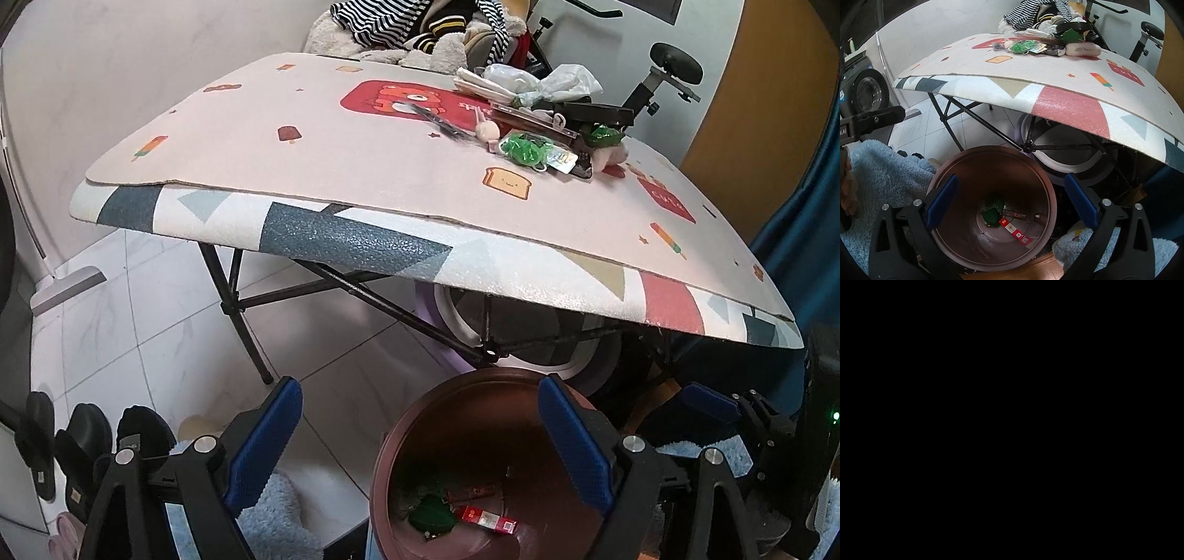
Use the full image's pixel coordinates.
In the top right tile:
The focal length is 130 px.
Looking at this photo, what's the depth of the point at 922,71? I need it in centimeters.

~26.1 centimeters

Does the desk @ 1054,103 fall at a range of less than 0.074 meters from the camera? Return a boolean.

false

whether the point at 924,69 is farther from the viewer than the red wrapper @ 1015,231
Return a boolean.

false

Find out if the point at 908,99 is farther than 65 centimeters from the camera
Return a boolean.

true

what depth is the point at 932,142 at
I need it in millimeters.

~759 millimeters

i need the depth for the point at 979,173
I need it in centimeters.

~34.0 centimeters

